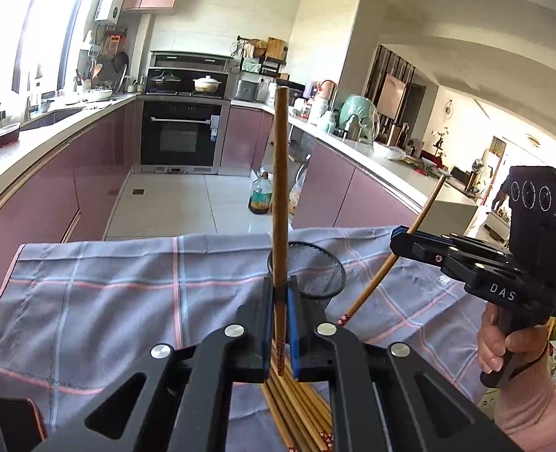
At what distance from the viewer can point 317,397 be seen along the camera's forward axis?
207 millimetres

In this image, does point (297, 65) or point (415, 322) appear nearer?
point (415, 322)

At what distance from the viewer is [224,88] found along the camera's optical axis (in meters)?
2.194

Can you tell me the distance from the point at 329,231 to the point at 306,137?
1266mm

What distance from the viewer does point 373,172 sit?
97.2 centimetres

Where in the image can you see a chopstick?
(280, 189)

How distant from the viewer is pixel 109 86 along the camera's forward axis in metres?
1.486

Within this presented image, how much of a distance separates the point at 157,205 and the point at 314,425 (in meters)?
1.865

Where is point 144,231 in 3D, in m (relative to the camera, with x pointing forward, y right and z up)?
(1.421, -0.895, -0.042)

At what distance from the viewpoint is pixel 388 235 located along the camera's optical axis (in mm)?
566

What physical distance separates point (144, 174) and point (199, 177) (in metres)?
0.577

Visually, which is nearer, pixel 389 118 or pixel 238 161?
pixel 238 161

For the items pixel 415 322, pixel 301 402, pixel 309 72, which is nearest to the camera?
pixel 301 402

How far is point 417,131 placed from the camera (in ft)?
12.639

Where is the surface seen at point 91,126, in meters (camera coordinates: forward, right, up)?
(0.810, -0.898, 0.472)

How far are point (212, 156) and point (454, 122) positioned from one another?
4.445 metres

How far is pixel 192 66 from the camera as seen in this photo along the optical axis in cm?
202.7

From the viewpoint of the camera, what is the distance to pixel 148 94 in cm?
170.2
